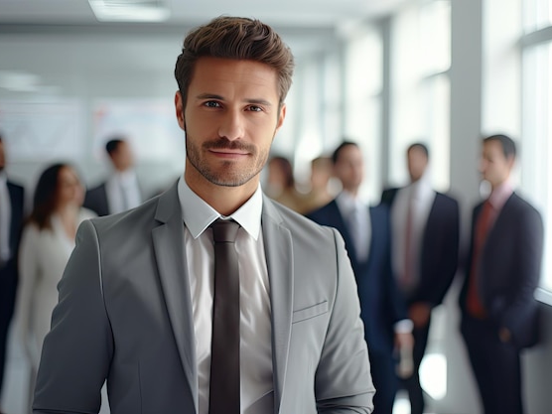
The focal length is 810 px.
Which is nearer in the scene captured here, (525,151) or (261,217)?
(261,217)

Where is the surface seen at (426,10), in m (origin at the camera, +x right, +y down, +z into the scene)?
(1.24, -1.62, 6.68)

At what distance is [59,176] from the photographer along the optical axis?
4.54m

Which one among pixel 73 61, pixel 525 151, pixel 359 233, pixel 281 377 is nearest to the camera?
pixel 281 377

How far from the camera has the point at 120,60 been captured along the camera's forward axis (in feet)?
23.1

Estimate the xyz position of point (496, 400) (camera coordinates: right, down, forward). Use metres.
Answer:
(1.15, 1.01, 4.20)

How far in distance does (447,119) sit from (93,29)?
3.14m

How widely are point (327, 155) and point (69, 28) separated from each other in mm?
2509

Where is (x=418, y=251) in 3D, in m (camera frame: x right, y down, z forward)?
(0.82, 0.26, 4.64)

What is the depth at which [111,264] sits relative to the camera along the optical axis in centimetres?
127

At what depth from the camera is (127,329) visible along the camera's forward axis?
1.25m

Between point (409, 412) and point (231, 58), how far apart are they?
12.8 ft

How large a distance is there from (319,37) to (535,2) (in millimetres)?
2810

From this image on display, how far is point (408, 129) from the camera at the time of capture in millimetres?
7088

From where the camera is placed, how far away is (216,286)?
135 cm

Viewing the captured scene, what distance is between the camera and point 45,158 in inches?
266

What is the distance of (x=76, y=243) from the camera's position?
1318 millimetres

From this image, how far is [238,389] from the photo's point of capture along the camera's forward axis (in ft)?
4.26

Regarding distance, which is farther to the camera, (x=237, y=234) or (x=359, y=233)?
(x=359, y=233)

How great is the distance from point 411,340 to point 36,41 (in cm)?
423

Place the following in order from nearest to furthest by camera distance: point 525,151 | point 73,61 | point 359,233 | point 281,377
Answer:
point 281,377
point 359,233
point 525,151
point 73,61

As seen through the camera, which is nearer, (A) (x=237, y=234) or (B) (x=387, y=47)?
(A) (x=237, y=234)

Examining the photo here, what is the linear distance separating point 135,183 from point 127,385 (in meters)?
5.15
